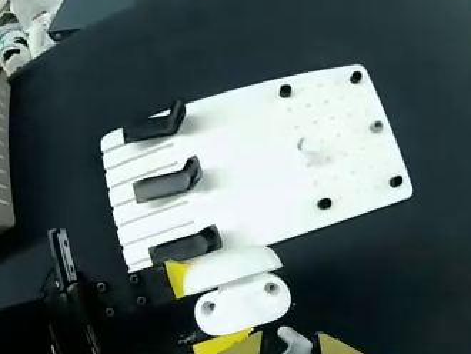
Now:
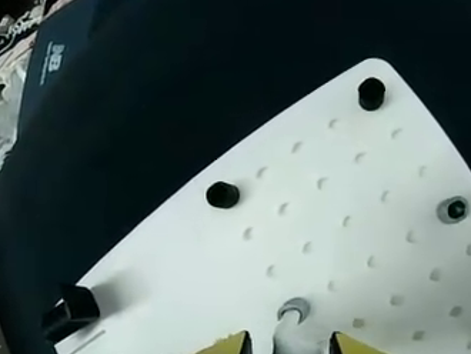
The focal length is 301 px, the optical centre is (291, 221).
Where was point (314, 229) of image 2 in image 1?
[319, 116]
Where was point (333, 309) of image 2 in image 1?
[319, 150]
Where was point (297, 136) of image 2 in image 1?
[320, 81]
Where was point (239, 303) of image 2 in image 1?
[276, 137]
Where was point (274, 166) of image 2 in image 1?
[308, 89]
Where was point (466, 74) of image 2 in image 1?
[395, 85]
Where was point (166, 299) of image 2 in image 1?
[234, 129]
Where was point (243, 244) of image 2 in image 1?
[286, 114]
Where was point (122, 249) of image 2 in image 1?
[212, 100]
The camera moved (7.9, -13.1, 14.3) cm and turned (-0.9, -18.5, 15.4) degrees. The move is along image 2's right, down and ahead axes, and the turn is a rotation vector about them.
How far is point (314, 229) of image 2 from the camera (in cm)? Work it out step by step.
Same point in image 1: (319, 116)
Lens distortion: too large to triangulate
Depth ≈ 13.0 cm
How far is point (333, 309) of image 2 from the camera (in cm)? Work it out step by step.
Same point in image 1: (319, 150)
Lens distortion: small
Corrected for the turn = (319, 150) rotated by (0.9, 18.5, -15.4) degrees = (400, 120)
Disparity in y = 120 - 309 = -189 px
Pixels from centre = 120 - 221 = -101 px
Depth = (focal length * move down - pixels from centre * move ahead) / disparity = (301 * (-13.1) - (-101) * 14.3) / (-189) = (-3943.1 - (-1444.3)) / (-189) = -2498.8 / (-189) = 13.2 cm
